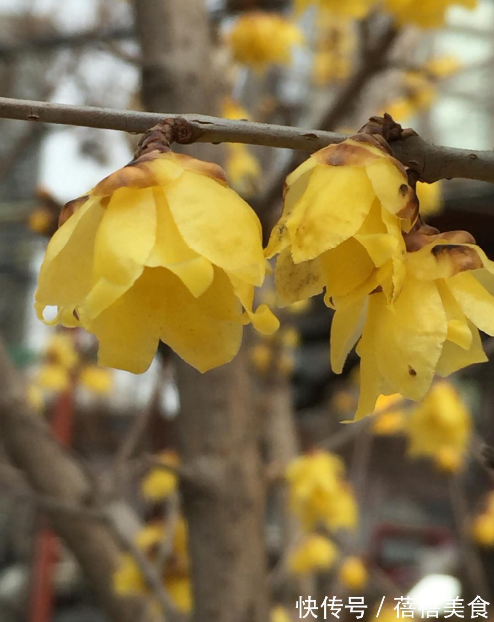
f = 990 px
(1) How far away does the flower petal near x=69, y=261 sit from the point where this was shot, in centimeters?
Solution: 10.0
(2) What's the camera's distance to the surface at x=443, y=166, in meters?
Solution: 0.099
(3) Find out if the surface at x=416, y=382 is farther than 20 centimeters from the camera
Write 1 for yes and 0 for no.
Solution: 0
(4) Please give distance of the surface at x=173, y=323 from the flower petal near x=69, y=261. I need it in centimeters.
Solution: 1.3
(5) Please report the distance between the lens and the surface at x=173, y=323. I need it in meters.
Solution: 0.104
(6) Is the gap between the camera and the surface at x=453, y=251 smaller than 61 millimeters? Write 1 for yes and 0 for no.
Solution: 0
